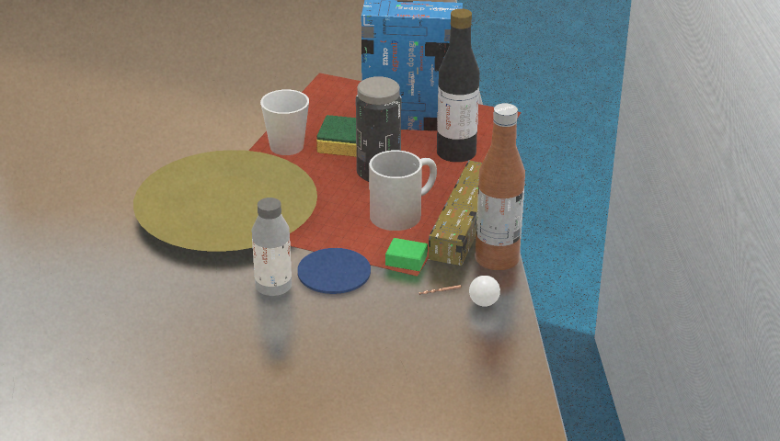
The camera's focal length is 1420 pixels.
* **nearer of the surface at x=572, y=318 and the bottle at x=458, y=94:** the bottle at x=458, y=94
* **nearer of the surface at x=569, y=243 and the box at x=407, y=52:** the box at x=407, y=52
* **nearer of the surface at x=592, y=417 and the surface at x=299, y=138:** the surface at x=299, y=138
